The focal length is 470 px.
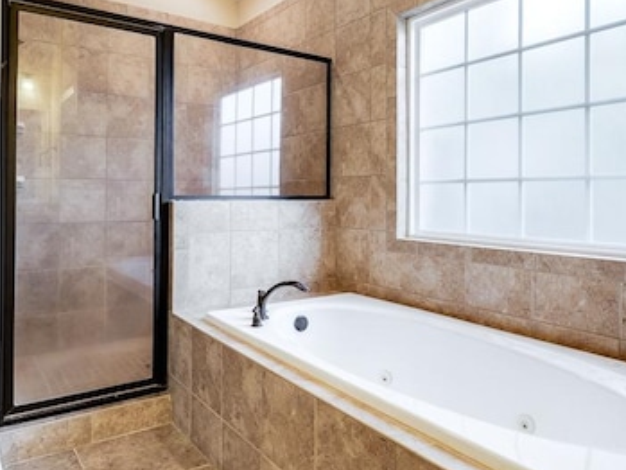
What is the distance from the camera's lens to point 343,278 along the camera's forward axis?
2.75 meters

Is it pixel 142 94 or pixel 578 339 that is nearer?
pixel 578 339

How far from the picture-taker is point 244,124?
288 centimetres

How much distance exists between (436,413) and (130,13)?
3.04 meters

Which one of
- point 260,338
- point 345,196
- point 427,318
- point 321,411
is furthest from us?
point 345,196

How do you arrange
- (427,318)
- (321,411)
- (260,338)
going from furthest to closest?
(427,318) → (260,338) → (321,411)

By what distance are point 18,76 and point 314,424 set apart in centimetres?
179

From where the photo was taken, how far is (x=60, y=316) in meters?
2.12

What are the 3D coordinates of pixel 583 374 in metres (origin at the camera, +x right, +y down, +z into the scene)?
(0.83, 0.42, 1.56)

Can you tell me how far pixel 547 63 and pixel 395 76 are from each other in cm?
69

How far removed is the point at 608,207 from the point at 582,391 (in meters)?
0.70

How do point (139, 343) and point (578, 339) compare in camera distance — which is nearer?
point (578, 339)

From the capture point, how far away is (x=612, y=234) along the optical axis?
1.83 metres

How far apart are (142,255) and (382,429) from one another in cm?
154

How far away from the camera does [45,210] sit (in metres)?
2.05

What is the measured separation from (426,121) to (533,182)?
0.63 meters

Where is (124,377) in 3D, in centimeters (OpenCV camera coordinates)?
(-92, 68, 222)

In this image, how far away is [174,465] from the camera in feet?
6.17

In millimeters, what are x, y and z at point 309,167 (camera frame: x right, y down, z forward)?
(-35, -418, 2813)

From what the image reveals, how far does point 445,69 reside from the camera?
233 centimetres

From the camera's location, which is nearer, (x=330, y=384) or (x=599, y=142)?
(x=330, y=384)

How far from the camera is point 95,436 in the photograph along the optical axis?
2016 millimetres

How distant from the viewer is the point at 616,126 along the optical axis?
180cm
